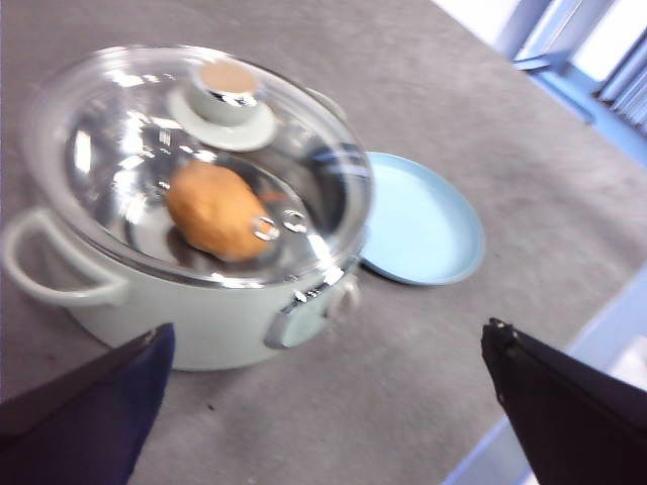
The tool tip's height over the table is 0.25 m.
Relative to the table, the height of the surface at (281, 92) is 0.13 m.
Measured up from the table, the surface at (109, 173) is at 0.08 m.
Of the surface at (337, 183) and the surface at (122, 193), the surface at (122, 193) is lower.
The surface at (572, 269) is 0.00 m above the table.
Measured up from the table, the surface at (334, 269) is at 0.12 m.
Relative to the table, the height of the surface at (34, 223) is 0.12 m.
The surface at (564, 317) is 0.00 m above the table.
